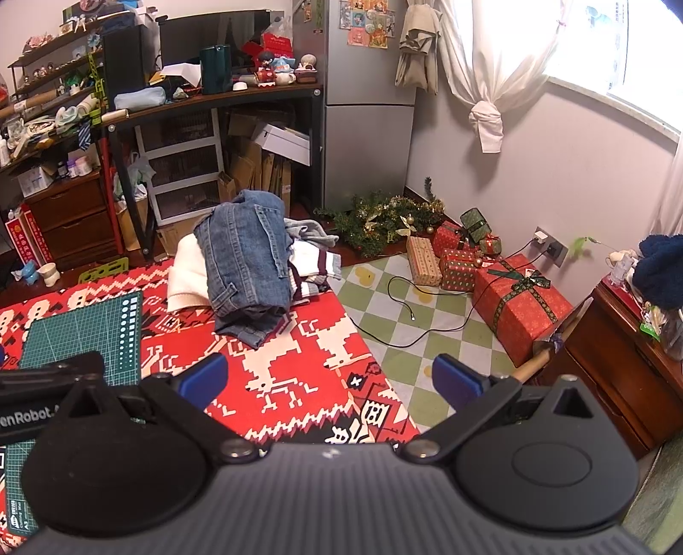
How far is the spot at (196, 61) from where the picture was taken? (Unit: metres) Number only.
1.26

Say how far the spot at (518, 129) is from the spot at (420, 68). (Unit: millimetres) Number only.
529

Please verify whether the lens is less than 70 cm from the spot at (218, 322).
yes

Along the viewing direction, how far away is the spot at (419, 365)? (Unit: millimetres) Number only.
1018

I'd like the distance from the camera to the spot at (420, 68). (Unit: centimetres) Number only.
119

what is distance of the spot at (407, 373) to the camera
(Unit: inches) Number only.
39

